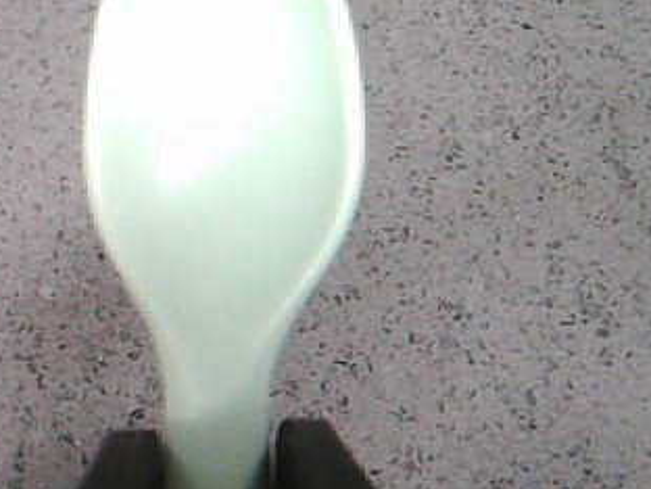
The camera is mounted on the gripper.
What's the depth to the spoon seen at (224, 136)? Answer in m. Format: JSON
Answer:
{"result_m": 0.118}
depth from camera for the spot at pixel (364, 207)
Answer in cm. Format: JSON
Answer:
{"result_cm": 29.3}
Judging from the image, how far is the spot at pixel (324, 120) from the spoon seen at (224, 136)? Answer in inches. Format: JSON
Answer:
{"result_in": 0.5}
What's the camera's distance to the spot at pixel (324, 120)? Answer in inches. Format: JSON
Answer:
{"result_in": 4.6}
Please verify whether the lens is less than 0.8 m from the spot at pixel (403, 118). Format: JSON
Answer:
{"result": true}
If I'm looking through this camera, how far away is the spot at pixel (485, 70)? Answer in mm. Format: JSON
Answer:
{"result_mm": 313}
